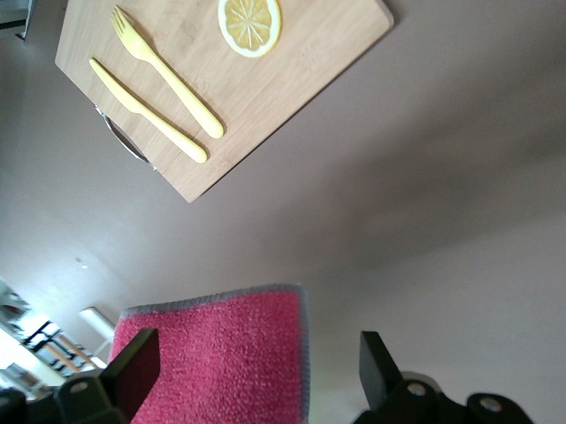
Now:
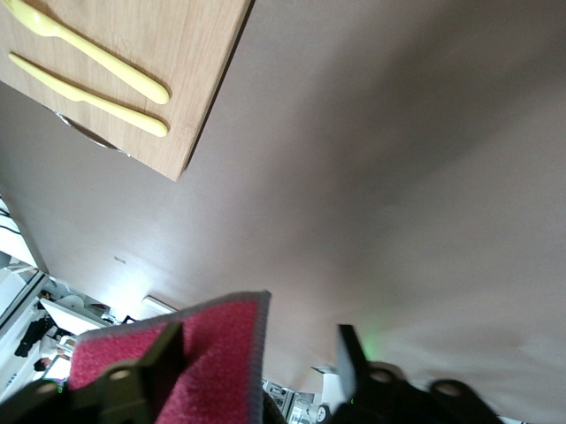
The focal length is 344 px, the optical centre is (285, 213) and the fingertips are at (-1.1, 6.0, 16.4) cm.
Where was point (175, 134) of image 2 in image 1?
[211, 164]
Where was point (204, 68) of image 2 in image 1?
[264, 123]
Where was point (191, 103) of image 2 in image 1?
[239, 145]
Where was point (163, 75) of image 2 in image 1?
[225, 117]
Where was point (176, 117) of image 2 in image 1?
[220, 151]
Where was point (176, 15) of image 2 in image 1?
[260, 80]
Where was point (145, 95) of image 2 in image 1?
[201, 126]
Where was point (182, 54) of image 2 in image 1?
[251, 107]
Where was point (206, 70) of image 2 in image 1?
[265, 124]
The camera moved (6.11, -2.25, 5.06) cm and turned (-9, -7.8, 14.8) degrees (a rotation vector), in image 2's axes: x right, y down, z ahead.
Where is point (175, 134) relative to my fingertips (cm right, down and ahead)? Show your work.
In image 1: (211, 164)
Lens distortion: small
With the camera's turn undone = (211, 164) rotated by (9, 7.8, -14.8) degrees = (240, 124)
Shift in x = 240 - 175 = 65 px
Pixels from centre = 240 - 285 = -45 px
Depth = (focal length × move right - pixels from centre × move ahead) / shift = (344 × 6.11 - (-45) × 5.06) / 65 = (2101.84 - (-227.7)) / 65 = 2329.54 / 65 = 35.8 cm
Right of the camera = (x - centre x) × depth / focal length = (175 - 285) × 35.8 / 344 = -11.4 cm
Down from the camera = (y - centre y) × depth / focal length = (134 - 213) × 35.8 / 344 = -8.2 cm
From the fingertips = (right, down, depth) - fingertips = (-11.4, -8.2, 35.8) - (-1.1, 6.0, 16.4) = (-10.3, -14.2, 19.4) cm
Is that point where the fingertips would close? no
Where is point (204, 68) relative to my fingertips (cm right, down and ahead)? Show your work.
In image 1: (264, 123)
Lens distortion: small
With the camera's turn undone = (264, 123) rotated by (9, 7.8, -14.8) degrees = (280, 66)
Shift in x = 280 - 204 = 76 px
Pixels from centre = 280 - 285 = -5 px
Depth = (focal length × move right - pixels from centre × move ahead) / shift = (344 × 6.11 - (-5) × 5.06) / 76 = (2101.84 - (-25.3)) / 76 = 2127.14 / 76 = 28.0 cm
Right of the camera = (x - centre x) × depth / focal length = (204 - 285) × 28.0 / 344 = -6.6 cm
Down from the camera = (y - centre y) × depth / focal length = (68 - 213) × 28.0 / 344 = -11.8 cm
From the fingertips = (right, down, depth) - fingertips = (-6.6, -11.8, 28.0) - (-1.1, 6.0, 16.4) = (-5.5, -17.8, 11.6) cm
Is that point where the fingertips would close? no
